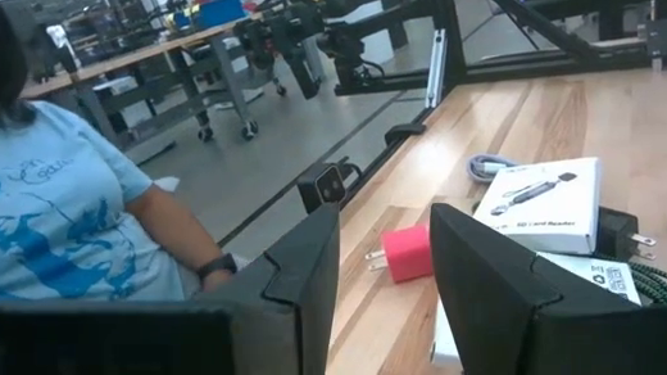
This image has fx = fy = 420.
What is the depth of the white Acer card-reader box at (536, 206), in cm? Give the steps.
Real span ≈ 8.6 cm
Edges: (479, 206), (598, 206)
Apparent span = 598 - 479 = 119 px
Depth = focal length * real span / apparent span = 420 * 8.6 / 119 = 30.4 cm
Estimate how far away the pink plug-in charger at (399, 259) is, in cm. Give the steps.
Real span ≈ 3.9 cm
Edges: (394, 232), (404, 280)
Apparent span = sqrt((404 - 394)^2 + (280 - 232)^2) = 49 px
Depth = focal length * real span / apparent span = 420 * 3.9 / 49 = 33.4 cm
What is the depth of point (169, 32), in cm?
309.8
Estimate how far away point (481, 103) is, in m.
0.672
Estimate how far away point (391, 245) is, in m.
0.344
